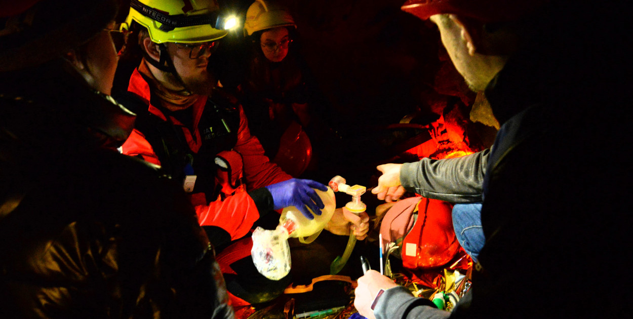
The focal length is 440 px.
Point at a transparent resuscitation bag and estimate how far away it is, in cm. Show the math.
Location: (286, 228)
Edges: (255, 267), (333, 194)
Span in pixels = sqrt((333 - 255)^2 + (267 - 194)^2) = 107 px
Actual span: about 30.1 cm
Distance = focal length * actual span / span in pixels = 440 * 30.1 / 107 = 123.8 cm
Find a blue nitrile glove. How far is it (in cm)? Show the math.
Location: (298, 195)
Edges: (266, 187), (322, 201)
Span in pixels = sqrt((322 - 266)^2 + (201 - 187)^2) = 58 px
Actual span: about 16.2 cm
Distance = focal length * actual span / span in pixels = 440 * 16.2 / 58 = 122.9 cm
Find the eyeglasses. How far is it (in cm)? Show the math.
Location: (198, 48)
Edges: (176, 47), (217, 47)
Span in pixels = 217 - 176 = 41 px
Actual span: about 12.4 cm
Distance = focal length * actual span / span in pixels = 440 * 12.4 / 41 = 133.1 cm
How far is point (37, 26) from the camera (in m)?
0.598
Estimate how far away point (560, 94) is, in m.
0.600
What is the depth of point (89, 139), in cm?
60.1
